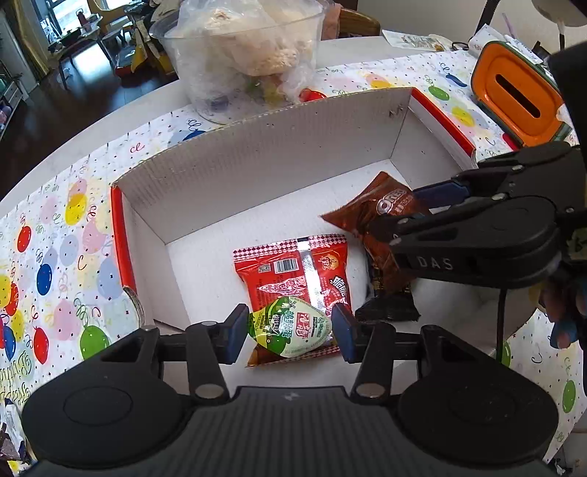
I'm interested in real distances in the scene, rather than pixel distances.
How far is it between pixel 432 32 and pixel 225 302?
973 millimetres

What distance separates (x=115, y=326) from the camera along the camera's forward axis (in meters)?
0.231

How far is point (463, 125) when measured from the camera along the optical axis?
0.346 metres

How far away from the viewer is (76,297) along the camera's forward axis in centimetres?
24.3

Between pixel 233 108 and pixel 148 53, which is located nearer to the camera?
pixel 233 108

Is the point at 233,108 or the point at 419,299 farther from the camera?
the point at 233,108

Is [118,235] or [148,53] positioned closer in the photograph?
[118,235]

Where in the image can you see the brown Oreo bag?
(368, 203)

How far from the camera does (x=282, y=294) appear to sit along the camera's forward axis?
0.702 feet

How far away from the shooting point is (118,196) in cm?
17.3

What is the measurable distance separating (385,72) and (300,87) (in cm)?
20.1

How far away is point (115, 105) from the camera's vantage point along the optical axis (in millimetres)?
1567

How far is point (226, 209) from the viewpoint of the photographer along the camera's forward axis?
26.5cm

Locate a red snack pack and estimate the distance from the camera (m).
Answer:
[294, 272], 0.223 m

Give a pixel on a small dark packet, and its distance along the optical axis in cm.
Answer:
[388, 309], 20.5 cm

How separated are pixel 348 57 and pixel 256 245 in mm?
413

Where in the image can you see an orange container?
[516, 94]

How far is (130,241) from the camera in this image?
6.52 inches

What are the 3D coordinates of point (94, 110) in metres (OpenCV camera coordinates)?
(-1.572, -1.070, 1.583)

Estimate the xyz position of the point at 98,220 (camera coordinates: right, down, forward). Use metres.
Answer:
(-0.243, -0.031, 0.285)

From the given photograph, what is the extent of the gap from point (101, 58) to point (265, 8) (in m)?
3.503
